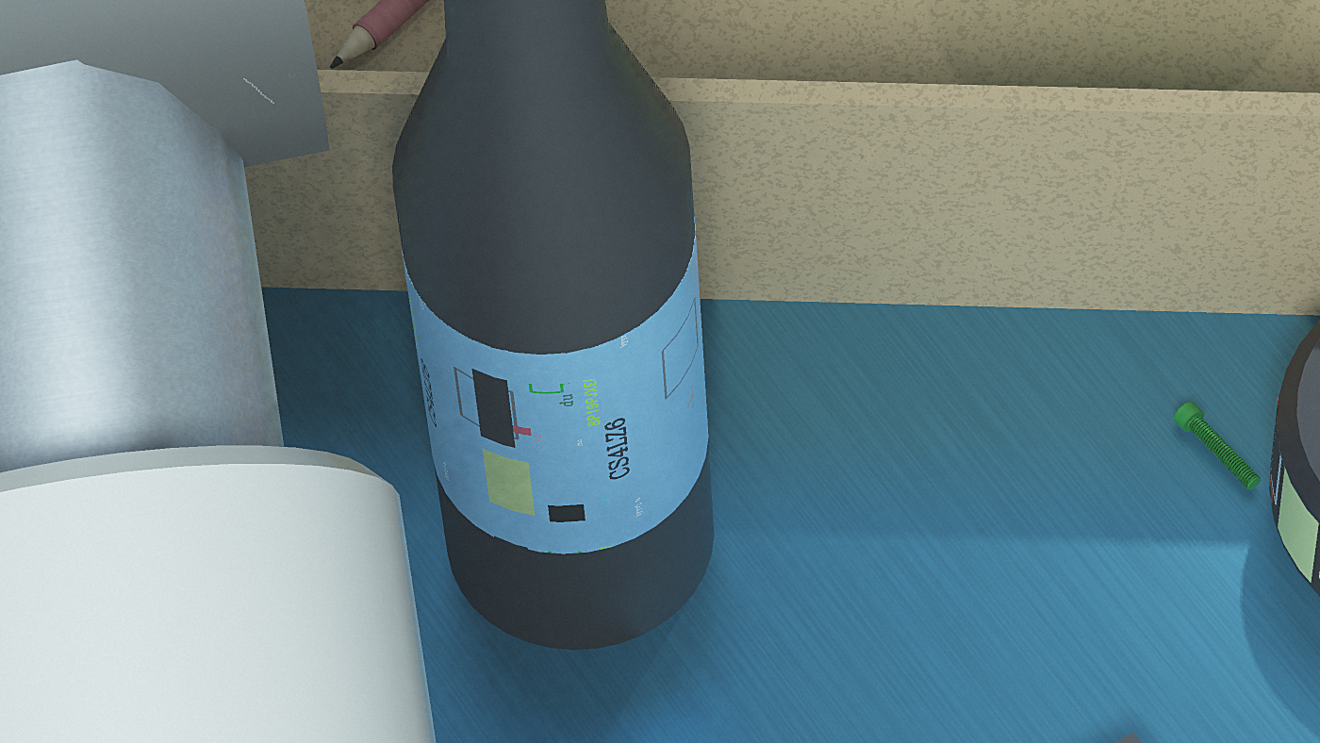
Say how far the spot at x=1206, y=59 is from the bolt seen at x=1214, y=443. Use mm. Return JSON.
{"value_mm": 110}
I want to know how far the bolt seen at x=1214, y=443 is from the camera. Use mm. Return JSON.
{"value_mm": 1078}
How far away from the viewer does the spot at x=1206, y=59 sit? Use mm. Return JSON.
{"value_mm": 1141}
